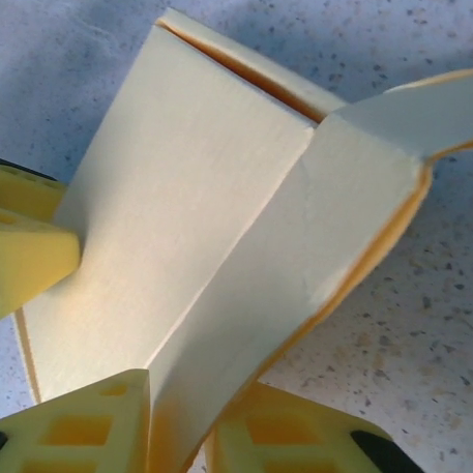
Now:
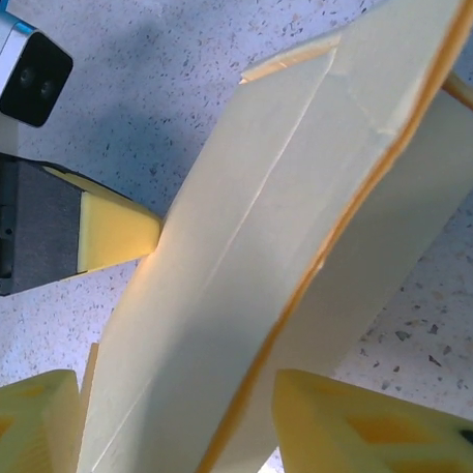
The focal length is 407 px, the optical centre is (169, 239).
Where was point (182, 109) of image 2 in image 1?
[88, 96]
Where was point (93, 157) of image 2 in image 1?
[22, 160]
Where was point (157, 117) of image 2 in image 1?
[69, 109]
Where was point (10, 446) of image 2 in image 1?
on the gripper
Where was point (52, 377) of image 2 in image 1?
on the gripper
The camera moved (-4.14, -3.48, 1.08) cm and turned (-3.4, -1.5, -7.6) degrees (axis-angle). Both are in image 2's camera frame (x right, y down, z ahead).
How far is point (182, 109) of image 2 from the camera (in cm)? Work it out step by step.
Same point in image 1: (88, 96)
Lens distortion: small
With the camera's turn undone = (88, 96) rotated by (3.4, 1.5, 7.6) degrees = (119, 60)
Shift in x = 119 - 182 = -63 px
Pixels from centre = 119 - 169 = -50 px
Depth = (focal length · move right - pixels from centre · move ahead) / shift = (407 · (-4.14) - (-50) · 1.08) / (-63) = (-1684.98 - (-54)) / (-63) = -1630.98 / (-63) = 25.9 cm
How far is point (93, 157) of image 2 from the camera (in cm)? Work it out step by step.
Same point in image 1: (22, 160)
Lens distortion: small
With the camera's turn undone = (22, 160) rotated by (3.4, 1.5, 7.6) degrees = (45, 117)
Shift in x = 45 - 93 = -48 px
Pixels from centre = 45 - 169 = -124 px
Depth = (focal length · move right - pixels from centre · move ahead) / shift = (407 · (-4.14) - (-124) · 1.08) / (-48) = (-1684.98 - (-133.92)) / (-48) = -1551.06 / (-48) = 32.3 cm
